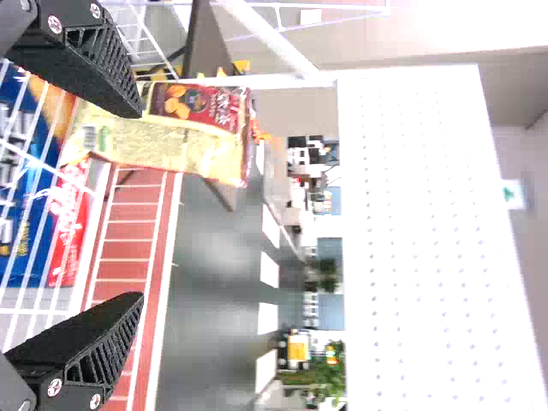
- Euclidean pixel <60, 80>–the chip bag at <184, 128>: 321mm
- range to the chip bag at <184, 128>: 436mm
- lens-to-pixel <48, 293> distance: 411mm
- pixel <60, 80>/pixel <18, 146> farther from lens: Pixel <18, 146>
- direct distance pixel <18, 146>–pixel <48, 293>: 182mm
